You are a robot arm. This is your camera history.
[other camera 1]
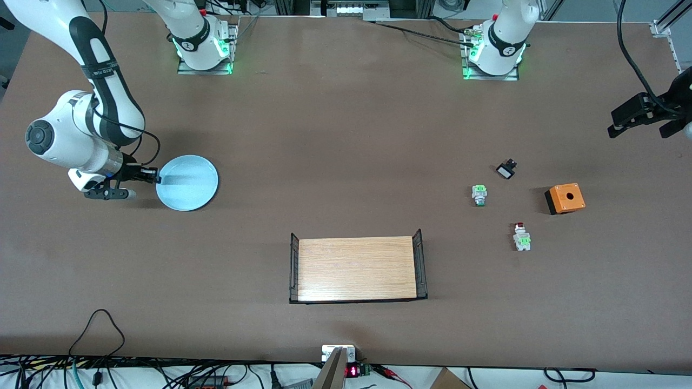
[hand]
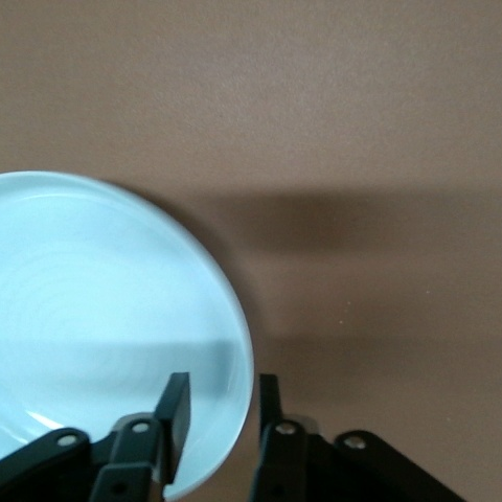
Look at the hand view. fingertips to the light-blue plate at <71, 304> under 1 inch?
No.
